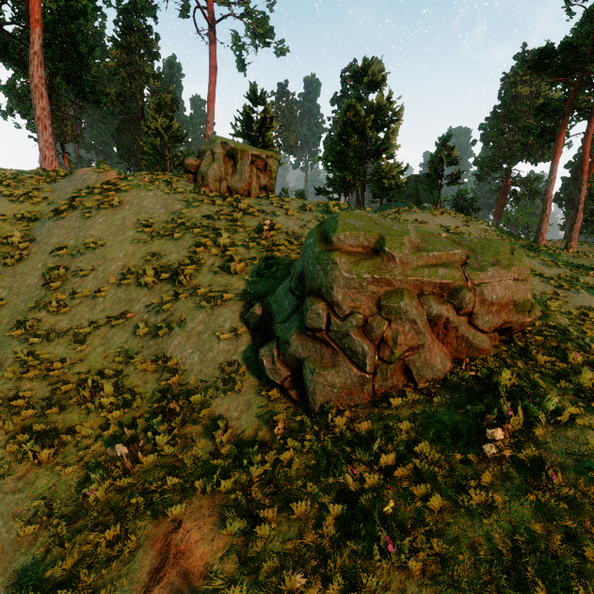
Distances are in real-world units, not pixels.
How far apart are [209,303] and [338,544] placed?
6003 mm

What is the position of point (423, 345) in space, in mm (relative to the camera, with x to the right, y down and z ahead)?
(2425, 921, 5774)

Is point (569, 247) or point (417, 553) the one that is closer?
point (417, 553)

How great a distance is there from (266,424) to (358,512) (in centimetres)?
226

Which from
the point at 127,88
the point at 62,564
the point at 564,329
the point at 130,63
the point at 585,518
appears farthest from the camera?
the point at 130,63

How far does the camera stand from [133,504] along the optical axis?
5.12 metres

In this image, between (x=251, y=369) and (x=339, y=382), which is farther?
(x=251, y=369)

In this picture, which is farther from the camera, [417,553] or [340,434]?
[340,434]

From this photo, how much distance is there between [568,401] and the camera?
5310mm

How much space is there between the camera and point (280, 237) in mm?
11000

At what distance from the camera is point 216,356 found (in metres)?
7.33

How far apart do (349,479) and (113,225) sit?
1098 cm

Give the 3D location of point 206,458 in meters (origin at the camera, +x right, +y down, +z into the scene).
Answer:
(-1.70, 3.04, 5.67)

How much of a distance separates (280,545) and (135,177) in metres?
14.2

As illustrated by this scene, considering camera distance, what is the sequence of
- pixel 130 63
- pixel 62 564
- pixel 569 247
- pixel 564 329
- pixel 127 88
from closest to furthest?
pixel 62 564 < pixel 564 329 < pixel 569 247 < pixel 127 88 < pixel 130 63

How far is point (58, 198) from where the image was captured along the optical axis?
12842 mm

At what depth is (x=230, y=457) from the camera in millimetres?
5707

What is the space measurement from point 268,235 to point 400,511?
8.42m

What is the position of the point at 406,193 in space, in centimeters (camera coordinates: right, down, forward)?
(1258, -1192, 3457)

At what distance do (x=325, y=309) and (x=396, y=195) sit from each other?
33.8m

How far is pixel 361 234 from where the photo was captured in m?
6.02

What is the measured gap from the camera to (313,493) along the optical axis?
16.0 ft

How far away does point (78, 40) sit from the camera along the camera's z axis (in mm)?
24885
